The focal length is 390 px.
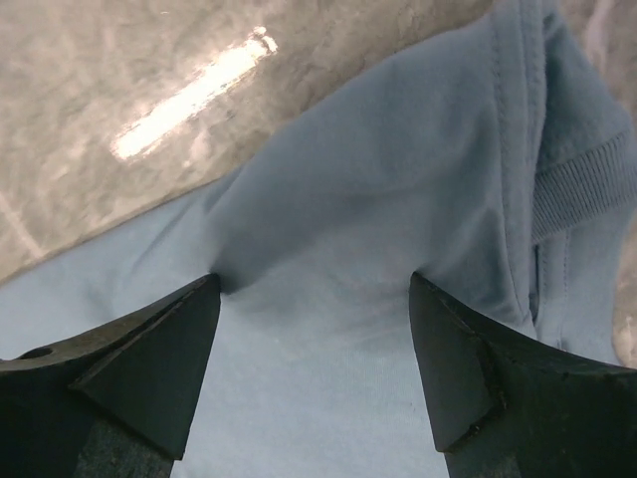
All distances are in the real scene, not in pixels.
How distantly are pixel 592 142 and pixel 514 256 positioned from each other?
40mm

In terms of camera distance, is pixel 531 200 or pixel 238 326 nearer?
pixel 531 200

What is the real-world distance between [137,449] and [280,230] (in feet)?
0.247

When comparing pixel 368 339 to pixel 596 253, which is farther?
pixel 368 339

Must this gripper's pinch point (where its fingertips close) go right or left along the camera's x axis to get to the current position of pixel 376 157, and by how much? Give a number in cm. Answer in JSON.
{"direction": "right", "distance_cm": 2.0}

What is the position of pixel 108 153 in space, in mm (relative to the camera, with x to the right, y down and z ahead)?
(-79, -30, 141)

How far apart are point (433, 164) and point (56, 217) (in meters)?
0.150

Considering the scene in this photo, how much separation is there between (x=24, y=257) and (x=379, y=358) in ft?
0.539

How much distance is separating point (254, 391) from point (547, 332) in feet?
0.445

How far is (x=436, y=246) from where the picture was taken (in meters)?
0.133

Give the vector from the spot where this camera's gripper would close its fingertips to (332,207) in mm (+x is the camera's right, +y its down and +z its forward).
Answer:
(7, -28, -20)

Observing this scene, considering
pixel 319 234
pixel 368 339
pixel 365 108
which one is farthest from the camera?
pixel 368 339

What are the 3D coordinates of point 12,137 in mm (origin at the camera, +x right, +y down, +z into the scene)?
(-116, -36, 142)

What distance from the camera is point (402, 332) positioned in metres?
0.159

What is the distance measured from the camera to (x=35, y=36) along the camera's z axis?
0.123 metres

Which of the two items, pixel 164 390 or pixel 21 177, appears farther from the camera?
pixel 21 177

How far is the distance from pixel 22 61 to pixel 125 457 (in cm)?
12.7

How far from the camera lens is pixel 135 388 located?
8.6cm

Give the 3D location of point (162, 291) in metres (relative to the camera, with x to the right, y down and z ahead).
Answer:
(-0.069, 0.023, 0.164)

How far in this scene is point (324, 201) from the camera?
0.420ft

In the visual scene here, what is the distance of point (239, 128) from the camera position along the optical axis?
13.0 cm

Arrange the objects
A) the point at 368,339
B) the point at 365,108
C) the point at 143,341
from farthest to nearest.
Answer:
the point at 368,339 > the point at 365,108 > the point at 143,341

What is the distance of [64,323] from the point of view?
0.621 feet

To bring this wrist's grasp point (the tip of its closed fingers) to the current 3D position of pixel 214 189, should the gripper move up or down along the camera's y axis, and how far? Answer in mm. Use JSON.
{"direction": "up", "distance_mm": 35}

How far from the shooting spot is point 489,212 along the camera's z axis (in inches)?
4.78

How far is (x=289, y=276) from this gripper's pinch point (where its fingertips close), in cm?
1.0

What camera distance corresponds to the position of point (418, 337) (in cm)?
13.2
